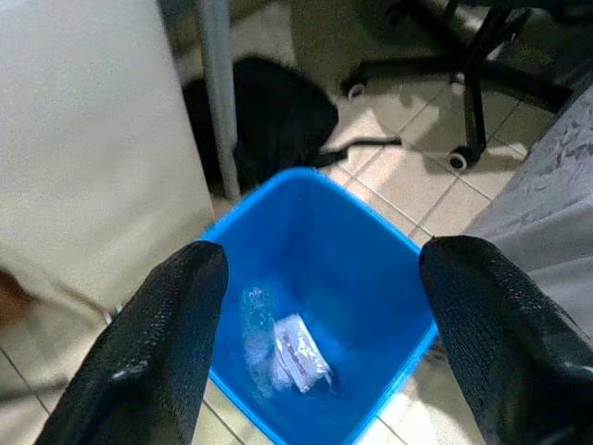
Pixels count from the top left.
Question: Would you say the spot at pixel (301, 361) is behind the tiled floor at (409, 176), depth-wise, from the camera's view?
Answer: No.

Question: Which one is farther, camera-wise: the spot at pixel (63, 29) or the spot at pixel (15, 231)?
Answer: The spot at pixel (15, 231).

Question: For the spot at pixel (97, 72) and the spot at pixel (484, 247), which is farther from the camera?
Answer: The spot at pixel (97, 72).

Question: Can you tell how far the spot at pixel (183, 396) is from the camera? In m, please. No need to be exact.
Answer: About 0.07 m.

Question: depth of the spot at pixel (501, 276)
In m, please. No need to be exact.
Answer: About 0.07 m.

Question: what's the real distance the spot at pixel (484, 247) to the tiled floor at (409, 176)
In m, please. No need to be exact.
Answer: About 0.92 m.

Question: how far is the spot at pixel (183, 396) from the spot at pixel (63, 29) in real life
In m, please. No need to be exact.
Answer: About 0.33 m.

